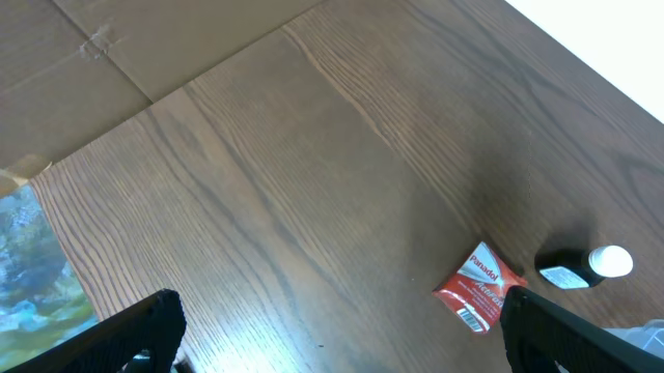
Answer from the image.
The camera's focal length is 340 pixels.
After swapping the positions of the white cap at (609, 258) and the red packet at (473, 291) in an editor, which side of the white cap at (609, 258) is the red packet at (473, 291) on, right or left?
Answer: right
Would pushing the red packet at (473, 291) toward the gripper mean moving it rightward in the camera's view?
Answer: no
Once the photo is flipped left to right, which side of the frame holds the white cap at (609, 258), left or right?
Answer: left
